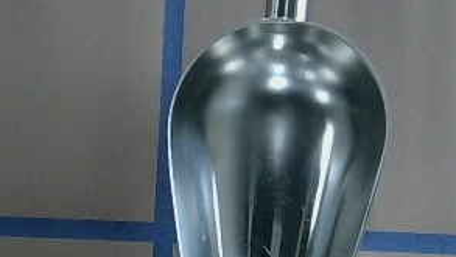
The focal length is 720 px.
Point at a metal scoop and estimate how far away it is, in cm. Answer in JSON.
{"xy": [279, 108], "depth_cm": 31.5}
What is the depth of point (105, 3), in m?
0.364
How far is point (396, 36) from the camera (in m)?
0.359
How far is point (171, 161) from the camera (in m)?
0.322
